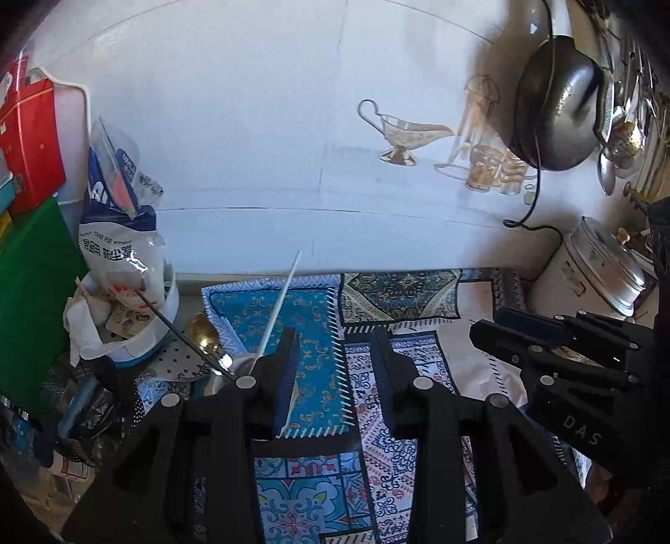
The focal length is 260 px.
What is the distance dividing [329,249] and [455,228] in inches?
8.52

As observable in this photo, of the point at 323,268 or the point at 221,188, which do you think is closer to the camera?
the point at 221,188

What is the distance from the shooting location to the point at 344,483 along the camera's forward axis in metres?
0.237

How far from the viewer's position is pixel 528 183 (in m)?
0.339

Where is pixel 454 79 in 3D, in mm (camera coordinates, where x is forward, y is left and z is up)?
(228, -147, 235)

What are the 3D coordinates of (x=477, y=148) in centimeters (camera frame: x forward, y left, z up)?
(29.7, -20.2, 17.3)

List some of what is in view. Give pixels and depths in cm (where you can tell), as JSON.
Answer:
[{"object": "white chopstick", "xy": [279, 306]}, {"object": "dark chopstick", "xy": [175, 330]}, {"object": "patterned cloth", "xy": [318, 318], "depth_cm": 42.2}]

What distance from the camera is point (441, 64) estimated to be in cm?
21.5

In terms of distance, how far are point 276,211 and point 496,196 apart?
354 millimetres

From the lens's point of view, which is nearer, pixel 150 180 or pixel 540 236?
pixel 150 180

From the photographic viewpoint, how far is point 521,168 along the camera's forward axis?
12.55 inches

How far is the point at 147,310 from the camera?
26.5 centimetres

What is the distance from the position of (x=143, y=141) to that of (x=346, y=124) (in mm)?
263

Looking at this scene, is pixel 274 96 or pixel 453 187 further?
pixel 453 187

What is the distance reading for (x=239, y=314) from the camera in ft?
1.326

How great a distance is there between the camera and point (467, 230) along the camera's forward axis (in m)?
0.403

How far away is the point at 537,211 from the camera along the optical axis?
384 millimetres

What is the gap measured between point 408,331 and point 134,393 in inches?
16.93
